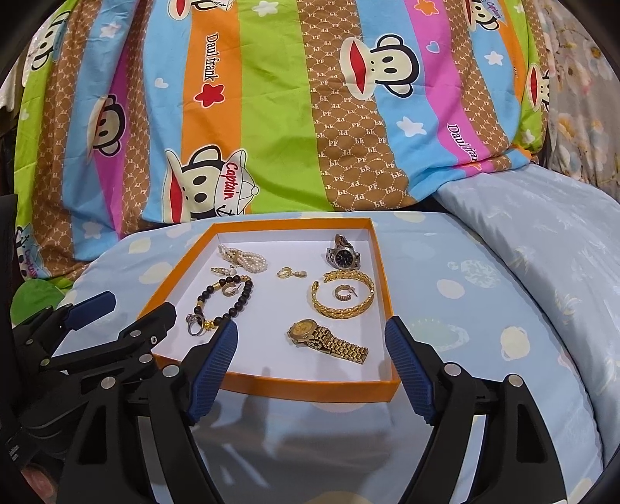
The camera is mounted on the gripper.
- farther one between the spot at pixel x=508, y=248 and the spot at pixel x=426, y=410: the spot at pixel x=508, y=248
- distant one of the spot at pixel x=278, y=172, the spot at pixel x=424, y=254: the spot at pixel x=278, y=172
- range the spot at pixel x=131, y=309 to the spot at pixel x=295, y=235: 224 millimetres
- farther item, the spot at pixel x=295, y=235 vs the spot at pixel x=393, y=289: the spot at pixel x=295, y=235
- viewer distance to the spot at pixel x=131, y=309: 216 millimetres
